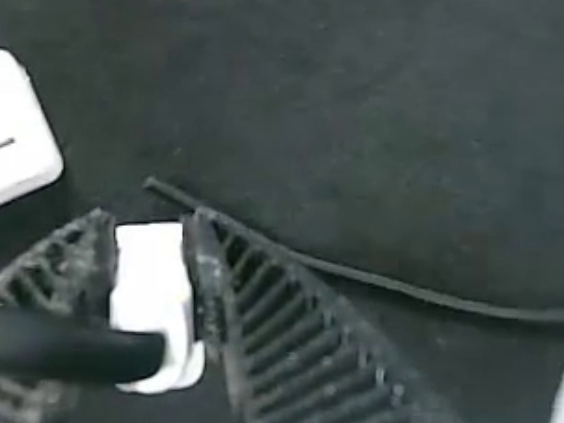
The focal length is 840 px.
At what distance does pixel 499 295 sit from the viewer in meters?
0.203

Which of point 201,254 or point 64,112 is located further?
point 64,112

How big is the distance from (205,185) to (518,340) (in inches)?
3.14

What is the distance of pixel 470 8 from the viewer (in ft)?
0.688

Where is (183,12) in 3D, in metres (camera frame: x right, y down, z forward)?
(-0.024, -0.049, 0.206)

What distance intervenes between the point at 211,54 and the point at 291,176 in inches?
1.41

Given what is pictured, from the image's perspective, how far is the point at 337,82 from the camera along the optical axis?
8.11 inches

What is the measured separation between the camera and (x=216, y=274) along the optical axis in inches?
4.69

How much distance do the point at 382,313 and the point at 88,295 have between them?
0.327 ft

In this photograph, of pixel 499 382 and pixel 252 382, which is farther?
pixel 499 382

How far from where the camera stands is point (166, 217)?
200 millimetres

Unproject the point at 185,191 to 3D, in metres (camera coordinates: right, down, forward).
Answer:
(-0.023, -0.005, 0.201)

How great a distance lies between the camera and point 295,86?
205 mm

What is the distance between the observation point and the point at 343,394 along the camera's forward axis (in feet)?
0.316

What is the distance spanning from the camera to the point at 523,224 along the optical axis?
205 mm

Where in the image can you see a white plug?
(149,297)

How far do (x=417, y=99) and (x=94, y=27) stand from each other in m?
0.082

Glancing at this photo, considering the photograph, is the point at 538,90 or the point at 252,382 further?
the point at 538,90
